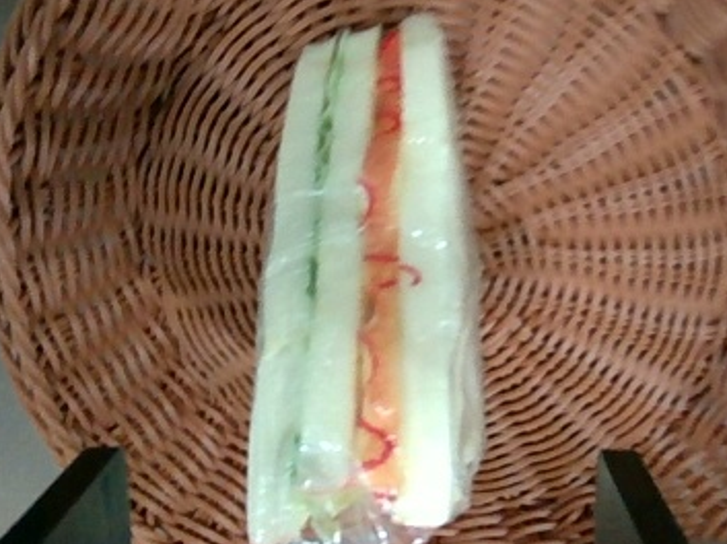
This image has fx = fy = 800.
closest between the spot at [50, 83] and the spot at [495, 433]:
The spot at [50, 83]
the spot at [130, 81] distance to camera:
27.9 cm
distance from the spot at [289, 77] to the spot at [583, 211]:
11.0 cm
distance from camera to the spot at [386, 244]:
20.9 cm
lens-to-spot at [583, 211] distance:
26.2 cm
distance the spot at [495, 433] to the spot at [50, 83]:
19.8 cm
